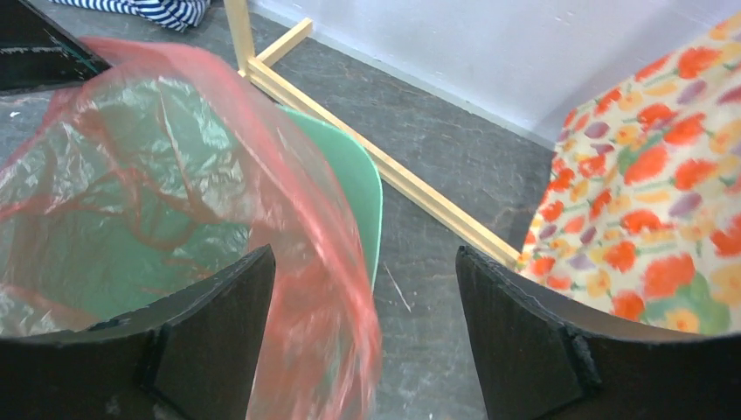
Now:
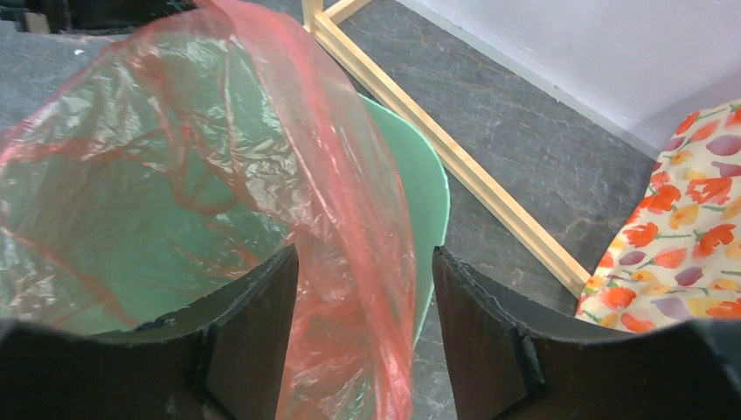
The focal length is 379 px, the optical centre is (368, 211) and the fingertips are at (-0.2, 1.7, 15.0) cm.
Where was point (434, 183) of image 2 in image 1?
[373, 188]
